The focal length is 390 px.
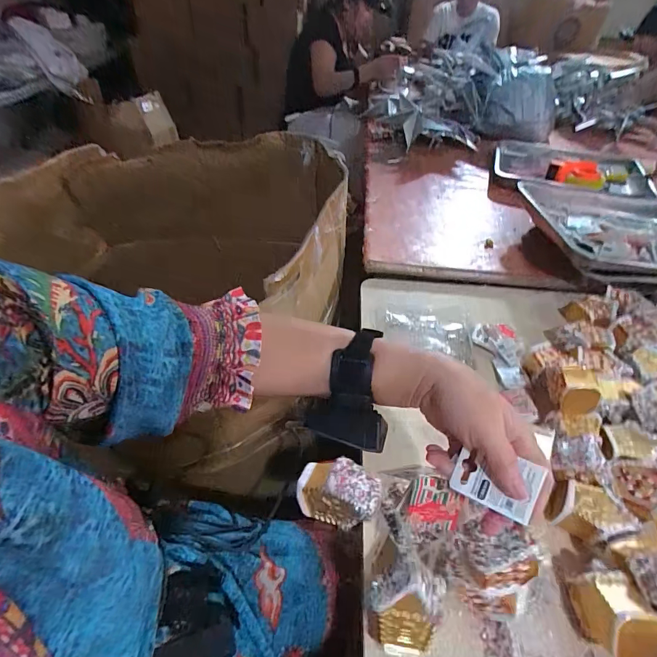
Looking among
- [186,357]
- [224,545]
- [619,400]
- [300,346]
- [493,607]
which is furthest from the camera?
[619,400]

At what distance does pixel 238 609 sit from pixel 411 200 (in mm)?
941

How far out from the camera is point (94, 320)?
24.0 cm

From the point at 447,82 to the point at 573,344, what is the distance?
1.068m

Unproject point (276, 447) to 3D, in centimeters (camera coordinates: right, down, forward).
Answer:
(-9.6, 21.9, 71.9)

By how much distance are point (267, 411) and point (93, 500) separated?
40.3 centimetres

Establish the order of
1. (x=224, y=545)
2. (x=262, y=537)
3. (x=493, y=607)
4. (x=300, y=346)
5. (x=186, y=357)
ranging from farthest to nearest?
(x=262, y=537) > (x=224, y=545) > (x=493, y=607) > (x=300, y=346) > (x=186, y=357)

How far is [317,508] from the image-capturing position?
16.56 inches

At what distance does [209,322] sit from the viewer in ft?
1.100

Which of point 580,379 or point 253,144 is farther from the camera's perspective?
point 253,144

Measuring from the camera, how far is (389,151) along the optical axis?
126.0cm

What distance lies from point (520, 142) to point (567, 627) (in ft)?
4.523

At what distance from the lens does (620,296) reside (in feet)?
2.455

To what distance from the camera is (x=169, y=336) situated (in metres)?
0.290

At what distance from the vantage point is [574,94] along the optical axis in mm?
1634

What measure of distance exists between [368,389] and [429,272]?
540 millimetres

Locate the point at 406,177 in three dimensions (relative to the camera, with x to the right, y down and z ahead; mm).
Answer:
(236, -458, 1179)

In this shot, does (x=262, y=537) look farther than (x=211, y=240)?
No

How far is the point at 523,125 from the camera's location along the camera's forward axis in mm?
1340

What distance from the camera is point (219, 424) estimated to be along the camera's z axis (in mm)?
568

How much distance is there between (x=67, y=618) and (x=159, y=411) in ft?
0.407

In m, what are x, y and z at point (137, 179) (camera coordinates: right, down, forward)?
(-0.463, -0.363, 0.946)

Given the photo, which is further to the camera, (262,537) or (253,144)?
(253,144)
